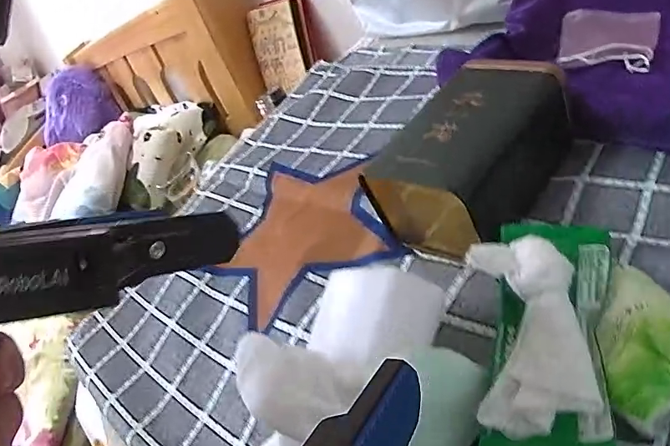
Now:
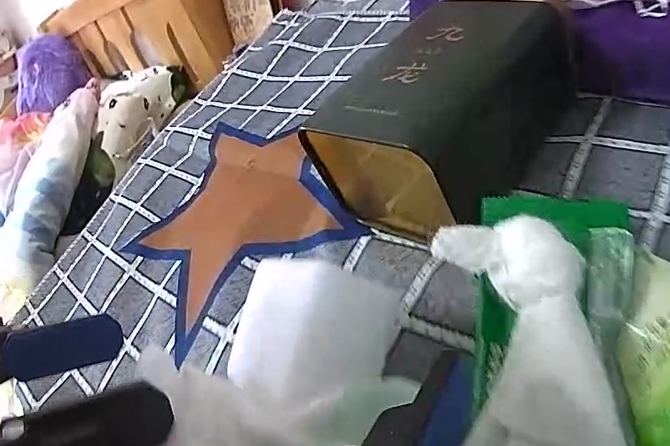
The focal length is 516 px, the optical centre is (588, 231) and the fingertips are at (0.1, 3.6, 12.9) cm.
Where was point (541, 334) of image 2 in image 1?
[542, 318]
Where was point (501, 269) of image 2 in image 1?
[515, 273]
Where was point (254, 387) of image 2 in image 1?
[341, 354]
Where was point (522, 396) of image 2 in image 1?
[529, 359]
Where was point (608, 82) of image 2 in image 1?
[599, 130]
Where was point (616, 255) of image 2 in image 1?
[597, 264]
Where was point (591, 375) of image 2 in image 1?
[577, 345]
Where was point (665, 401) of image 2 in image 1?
[630, 364]
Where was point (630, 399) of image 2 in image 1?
[604, 363]
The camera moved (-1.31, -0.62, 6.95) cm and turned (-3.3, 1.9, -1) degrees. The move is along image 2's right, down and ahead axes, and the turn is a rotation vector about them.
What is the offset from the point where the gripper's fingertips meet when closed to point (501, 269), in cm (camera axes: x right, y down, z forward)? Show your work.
In image 1: (515, 273)
Lens distortion: small
Corrected for the turn = (515, 273) rotated by (3.3, -1.9, 1) degrees = (497, 242)
Parallax in y = 242 − 269 = -27 px
Pixels from centre = 242 − 231 = 11 px
Depth = (focal length × move down − pixels from centre × move ahead) / parallax = (516 × (-0.62) − 11 × 6.95) / (-27) = (-319.92 − 76.45) / (-27) = -396.37 / (-27) = 14.7 cm
Right of the camera = (x − centre x) × depth / focal length = (501 − 588) × 14.7 / 516 = -2.5 cm
Down from the camera = (y − centre y) × depth / focal length = (269 − 231) × 14.7 / 516 = 1.1 cm
From the fingertips = (right, down, depth) − fingertips = (-2.5, 1.1, 14.7) − (0.1, 3.6, 12.9) = (-2.6, -2.5, 1.8) cm
Between the fingers? no
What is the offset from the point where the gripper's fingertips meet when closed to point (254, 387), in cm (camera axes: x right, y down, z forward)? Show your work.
In image 1: (341, 354)
Lens distortion: too large to triangulate
Depth ≈ 11.8 cm
Right of the camera ≈ -9.4 cm
Down from the camera ≈ 4.4 cm
From the fingertips = (right, down, depth) − fingertips = (-9.4, 4.4, 11.8) − (0.1, 3.6, 12.9) = (-9.5, 0.8, -1.1) cm
Between the fingers? no
